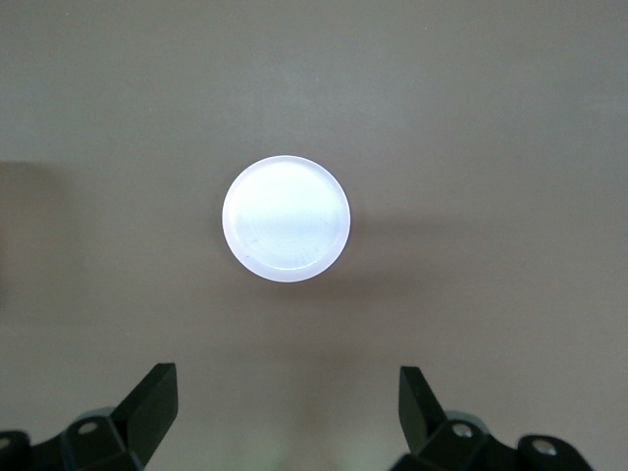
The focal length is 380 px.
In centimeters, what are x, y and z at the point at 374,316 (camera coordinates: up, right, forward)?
(-12.4, 9.0, 59.1)

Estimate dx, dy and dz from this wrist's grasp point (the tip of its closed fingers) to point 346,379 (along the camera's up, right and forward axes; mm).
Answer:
(-170, 60, 449)

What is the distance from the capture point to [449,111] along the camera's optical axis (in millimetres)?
532

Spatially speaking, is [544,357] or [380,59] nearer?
[380,59]

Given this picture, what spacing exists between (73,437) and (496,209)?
0.571 meters

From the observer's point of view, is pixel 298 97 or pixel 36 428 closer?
pixel 298 97

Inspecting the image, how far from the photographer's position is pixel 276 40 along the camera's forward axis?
516mm

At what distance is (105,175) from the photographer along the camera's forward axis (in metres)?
0.554

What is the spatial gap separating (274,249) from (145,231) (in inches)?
7.71

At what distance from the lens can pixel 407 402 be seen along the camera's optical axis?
137 millimetres

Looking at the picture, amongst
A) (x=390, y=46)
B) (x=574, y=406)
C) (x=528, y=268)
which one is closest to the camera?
(x=390, y=46)

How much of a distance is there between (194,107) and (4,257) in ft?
1.245

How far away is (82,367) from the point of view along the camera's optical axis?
2.015ft

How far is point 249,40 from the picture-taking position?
51.6 cm

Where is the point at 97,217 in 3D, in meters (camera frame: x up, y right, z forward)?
(0.030, -0.328, 0.566)

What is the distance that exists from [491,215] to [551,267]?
12.8 cm

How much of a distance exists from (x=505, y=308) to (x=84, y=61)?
2.346 ft

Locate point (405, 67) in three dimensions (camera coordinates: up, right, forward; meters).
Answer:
(0.234, 0.123, 0.521)

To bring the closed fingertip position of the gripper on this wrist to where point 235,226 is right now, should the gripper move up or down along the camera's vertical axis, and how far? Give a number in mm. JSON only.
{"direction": "up", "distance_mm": 76}

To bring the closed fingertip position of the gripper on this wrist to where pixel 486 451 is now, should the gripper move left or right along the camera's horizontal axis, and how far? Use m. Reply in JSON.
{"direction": "right", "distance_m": 0.056}

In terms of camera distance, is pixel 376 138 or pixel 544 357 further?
pixel 544 357

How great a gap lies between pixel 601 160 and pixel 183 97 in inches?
23.85

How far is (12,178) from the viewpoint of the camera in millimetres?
556

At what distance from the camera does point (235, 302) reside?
59.0 cm

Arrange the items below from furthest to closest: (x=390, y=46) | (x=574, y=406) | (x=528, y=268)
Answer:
(x=574, y=406) > (x=528, y=268) > (x=390, y=46)

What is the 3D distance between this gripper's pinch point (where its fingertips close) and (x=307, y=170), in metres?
0.406

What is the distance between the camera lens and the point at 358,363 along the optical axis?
23.89 inches
